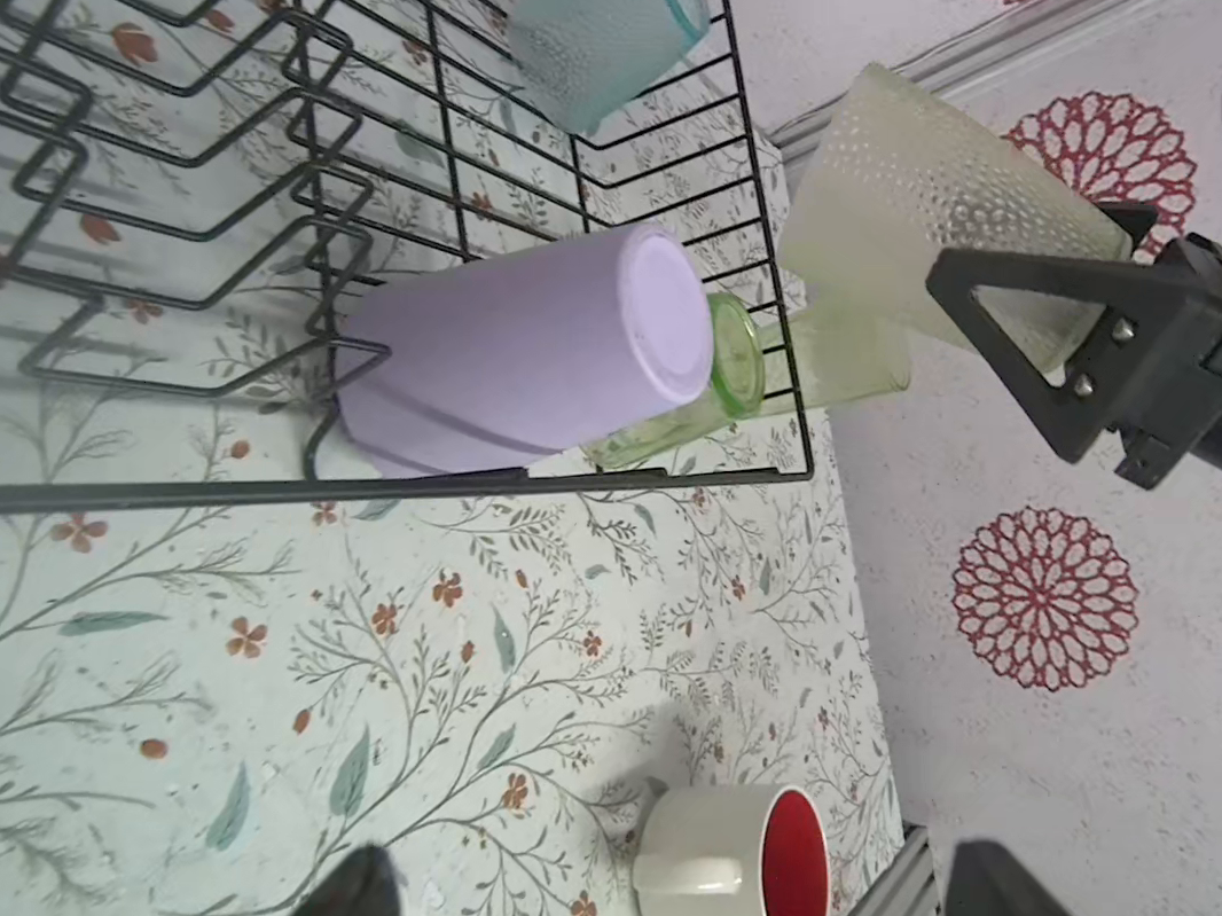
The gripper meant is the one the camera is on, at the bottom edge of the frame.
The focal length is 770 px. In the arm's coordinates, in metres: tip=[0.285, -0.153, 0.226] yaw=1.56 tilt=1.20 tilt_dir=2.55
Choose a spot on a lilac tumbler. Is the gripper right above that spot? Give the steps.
Lilac tumbler: pixel (547, 345)
Where the gripper would land: (1, 859)
Offset right in the image: about 0.068 m
Offset up in the image: about 0.144 m
Image right, in the arm's axes = (cos(yaw), sin(yaw)) = (cos(1.56), sin(1.56)) = (0.011, 1.000)
Image up, in the arm's axes = (-sin(yaw), cos(yaw)) = (-1.000, 0.011)
Move = offset right * image right + offset up * image up = 0.068 * (0.011, 1.000) + 0.144 * (-1.000, 0.011) = (-0.143, 0.070) m
Target = tip + move = (0.285, -0.153) + (-0.143, 0.070) = (0.142, -0.083) m
Length of the move = sqrt((-0.143)^2 + 0.070^2) = 0.159 m
Lined up (within 0.02 m)? 0.159 >= 0.02, so no
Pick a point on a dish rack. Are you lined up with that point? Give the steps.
Dish rack: pixel (234, 125)
Where the gripper would land: (1, 859)
Offset right in the image: about -0.003 m
Offset up in the image: about 0.236 m
Image right, in the arm's axes = (cos(yaw), sin(yaw)) = (cos(1.56), sin(1.56)) = (0.011, 1.000)
Image up, in the arm's axes = (-sin(yaw), cos(yaw)) = (-1.000, 0.011)
Move = offset right * image right + offset up * image up = -0.003 * (0.011, 1.000) + 0.236 * (-1.000, 0.011) = (-0.236, 0.000) m
Target = tip + move = (0.285, -0.153) + (-0.236, 0.000) = (0.049, -0.153) m
Length of the move = sqrt((-0.236)^2 + 0.000^2) = 0.236 m
Lined up (within 0.02 m)? 0.236 >= 0.02, so no
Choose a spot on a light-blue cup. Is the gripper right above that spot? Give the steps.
Light-blue cup: pixel (601, 30)
Where the gripper would land: (1, 859)
Offset right in the image: about 0.131 m
Offset up in the image: about 0.377 m
Image right, in the arm's axes = (cos(yaw), sin(yaw)) = (cos(1.56), sin(1.56)) = (0.011, 1.000)
Image up, in the arm's axes = (-sin(yaw), cos(yaw)) = (-1.000, 0.011)
Move = offset right * image right + offset up * image up = 0.131 * (0.011, 1.000) + 0.377 * (-1.000, 0.011) = (-0.376, 0.135) m
Target = tip + move = (0.285, -0.153) + (-0.376, 0.135) = (-0.091, -0.018) m
Length of the move = sqrt((-0.376)^2 + 0.135^2) = 0.400 m
Lined up (within 0.02 m)? 0.400 >= 0.02, so no
